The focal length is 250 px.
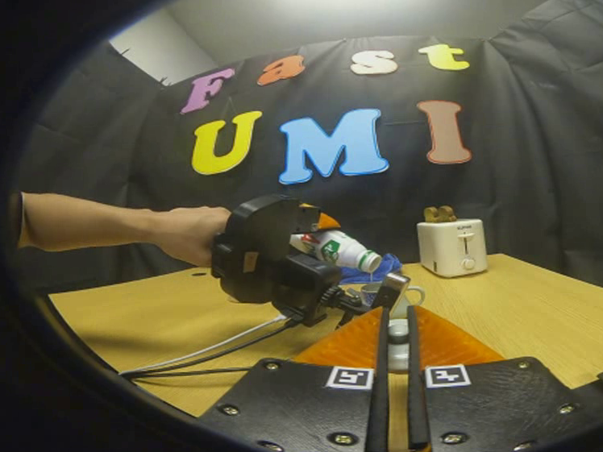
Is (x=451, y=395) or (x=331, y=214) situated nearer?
(x=451, y=395)

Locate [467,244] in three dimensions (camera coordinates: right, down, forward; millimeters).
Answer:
(357, 47, 444)

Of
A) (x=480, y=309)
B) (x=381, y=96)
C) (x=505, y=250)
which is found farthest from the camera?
(x=381, y=96)

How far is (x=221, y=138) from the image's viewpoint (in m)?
0.88

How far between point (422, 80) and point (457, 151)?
35.0 cm

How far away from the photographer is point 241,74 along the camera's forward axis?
3.014 ft

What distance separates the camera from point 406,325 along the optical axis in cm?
11.1

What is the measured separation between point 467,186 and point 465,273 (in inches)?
13.79

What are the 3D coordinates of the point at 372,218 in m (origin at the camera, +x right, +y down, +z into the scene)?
(0.213, -0.025, 0.719)

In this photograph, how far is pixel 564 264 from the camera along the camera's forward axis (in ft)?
1.31

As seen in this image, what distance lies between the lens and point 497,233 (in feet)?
1.90

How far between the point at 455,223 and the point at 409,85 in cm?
60.4

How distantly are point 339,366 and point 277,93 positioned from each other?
1.00 metres

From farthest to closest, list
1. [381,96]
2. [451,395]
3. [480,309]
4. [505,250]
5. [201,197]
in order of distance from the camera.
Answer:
[201,197], [381,96], [505,250], [480,309], [451,395]

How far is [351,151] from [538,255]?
28.55 inches

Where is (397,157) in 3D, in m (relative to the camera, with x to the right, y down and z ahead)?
(0.284, -0.243, 0.682)

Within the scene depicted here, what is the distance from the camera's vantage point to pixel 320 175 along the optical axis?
760 millimetres

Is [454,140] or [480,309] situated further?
[454,140]

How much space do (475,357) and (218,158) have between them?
38.59 inches

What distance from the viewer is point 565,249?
1.318 ft

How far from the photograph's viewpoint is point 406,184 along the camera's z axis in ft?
2.22

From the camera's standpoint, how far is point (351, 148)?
727 mm

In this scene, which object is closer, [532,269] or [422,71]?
[532,269]
